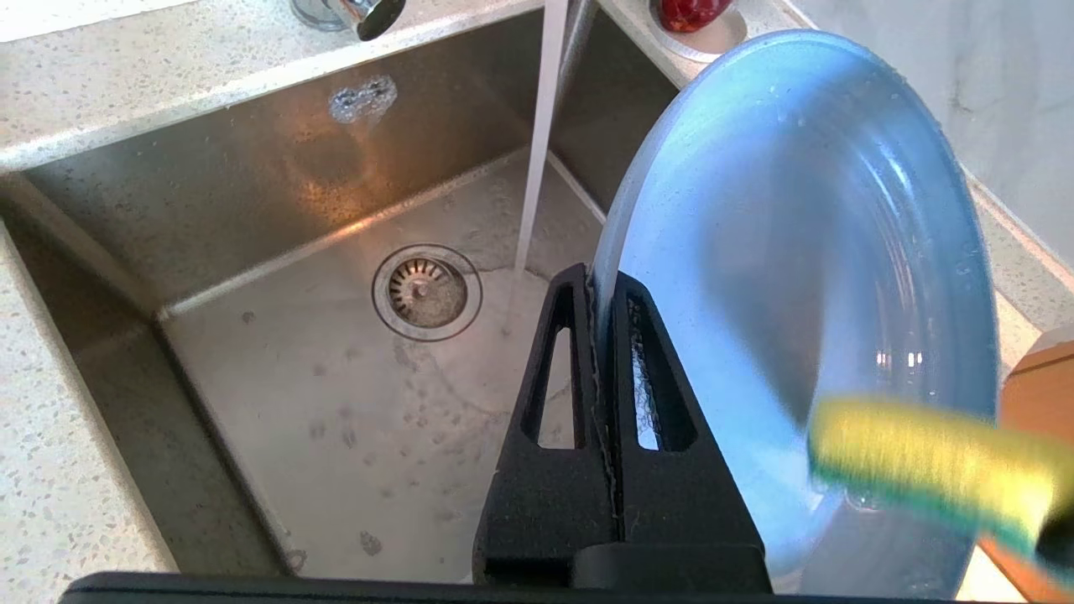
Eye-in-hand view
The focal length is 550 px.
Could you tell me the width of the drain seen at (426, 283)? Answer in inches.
4.3 inches
